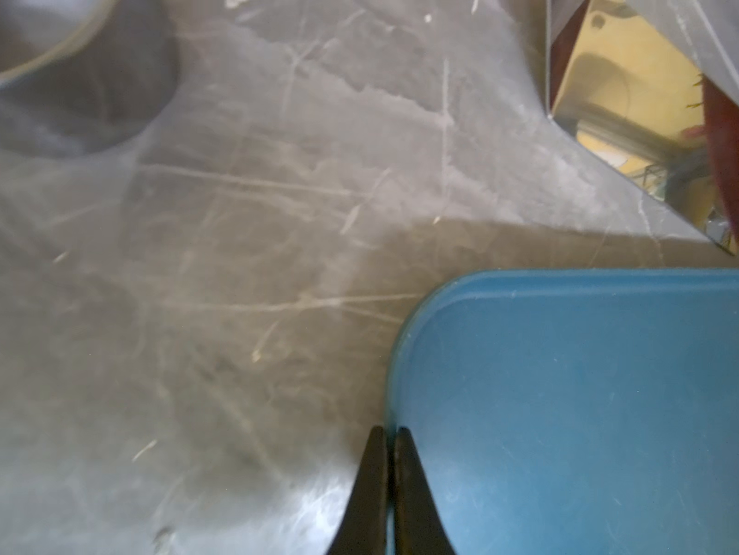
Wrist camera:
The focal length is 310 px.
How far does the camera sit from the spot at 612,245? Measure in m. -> Roughly 0.138 m.
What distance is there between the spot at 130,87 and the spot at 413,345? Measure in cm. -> roughly 11.0 cm
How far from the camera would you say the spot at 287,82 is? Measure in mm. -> Depth: 106 mm.
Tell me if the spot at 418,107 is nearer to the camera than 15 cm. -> Yes
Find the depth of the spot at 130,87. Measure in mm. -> Close to 82 mm.
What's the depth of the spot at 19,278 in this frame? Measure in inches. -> It's about 3.6 in away.
